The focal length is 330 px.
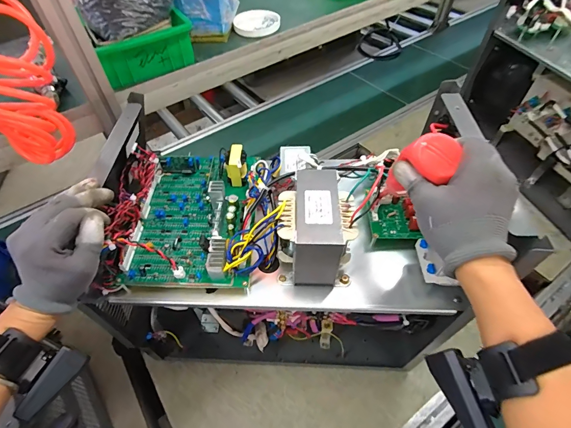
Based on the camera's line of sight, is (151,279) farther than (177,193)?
No

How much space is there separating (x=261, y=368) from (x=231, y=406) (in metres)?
0.087

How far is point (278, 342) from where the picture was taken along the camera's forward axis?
0.681 meters

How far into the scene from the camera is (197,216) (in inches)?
18.92

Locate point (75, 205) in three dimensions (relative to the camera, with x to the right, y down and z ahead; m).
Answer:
(-0.219, -0.009, 0.324)

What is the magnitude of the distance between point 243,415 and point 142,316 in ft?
0.866

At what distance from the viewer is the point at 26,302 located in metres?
0.310

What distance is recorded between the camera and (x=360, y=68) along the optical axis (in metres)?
1.402

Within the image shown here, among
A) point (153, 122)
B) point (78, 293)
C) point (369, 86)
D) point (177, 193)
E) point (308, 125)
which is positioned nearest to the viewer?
point (78, 293)

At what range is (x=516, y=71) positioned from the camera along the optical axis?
3.128 ft

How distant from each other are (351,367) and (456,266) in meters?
0.448

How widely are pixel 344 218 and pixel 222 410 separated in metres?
0.455

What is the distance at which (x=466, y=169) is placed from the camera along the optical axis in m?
0.294

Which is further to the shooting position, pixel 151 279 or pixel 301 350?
pixel 301 350

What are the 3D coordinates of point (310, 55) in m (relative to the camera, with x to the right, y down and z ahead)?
(0.104, -0.696, 1.439)

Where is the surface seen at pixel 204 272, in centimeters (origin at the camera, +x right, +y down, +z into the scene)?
(-10.8, 7.7, 42.2)

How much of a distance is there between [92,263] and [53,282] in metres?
0.037

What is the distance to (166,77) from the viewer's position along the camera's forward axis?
585 millimetres

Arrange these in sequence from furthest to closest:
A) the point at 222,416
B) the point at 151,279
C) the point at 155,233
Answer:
the point at 222,416, the point at 155,233, the point at 151,279

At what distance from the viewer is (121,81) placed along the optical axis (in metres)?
0.556

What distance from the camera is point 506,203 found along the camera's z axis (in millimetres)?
298

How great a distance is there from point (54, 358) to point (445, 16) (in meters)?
1.891

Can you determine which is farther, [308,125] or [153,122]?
[153,122]
